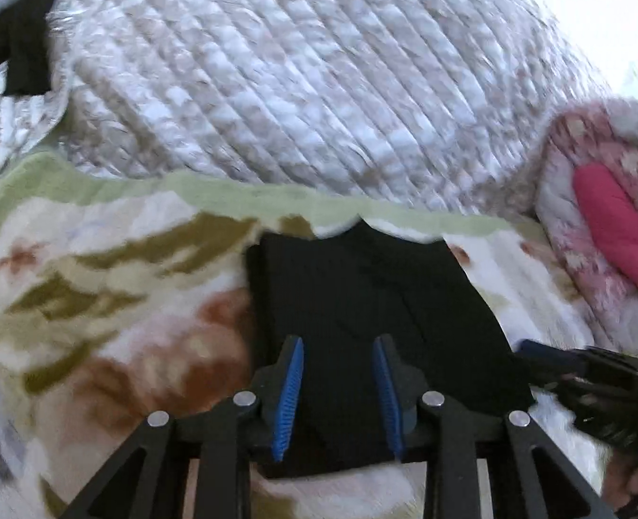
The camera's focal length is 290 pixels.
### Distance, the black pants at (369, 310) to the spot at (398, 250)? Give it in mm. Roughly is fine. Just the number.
78

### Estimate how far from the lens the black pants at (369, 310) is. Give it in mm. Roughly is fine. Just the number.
215

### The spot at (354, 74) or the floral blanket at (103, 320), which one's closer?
floral blanket at (103, 320)

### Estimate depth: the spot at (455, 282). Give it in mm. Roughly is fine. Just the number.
247

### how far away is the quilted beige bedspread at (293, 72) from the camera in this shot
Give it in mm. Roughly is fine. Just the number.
318

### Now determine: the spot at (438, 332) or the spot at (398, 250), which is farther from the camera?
spot at (398, 250)

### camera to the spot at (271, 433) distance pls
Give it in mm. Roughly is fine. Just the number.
66

